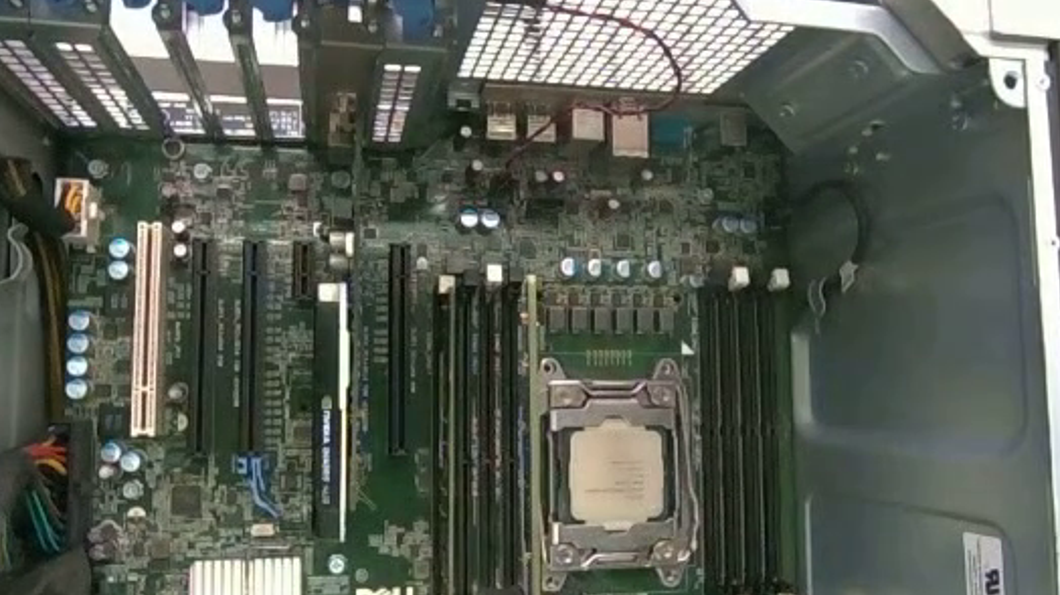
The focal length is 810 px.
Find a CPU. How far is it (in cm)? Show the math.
Location: (617, 472)
Opposite edges: (615, 419), (615, 529)
Size in the image = 529 - 419 = 110 px
True size: about 4.8 cm
Depth = focal length * true size / size in the image = 810 * 4.8 / 110 = 35.3 cm
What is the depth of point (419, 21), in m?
0.241
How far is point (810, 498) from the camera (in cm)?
36.8
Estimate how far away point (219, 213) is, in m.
0.340
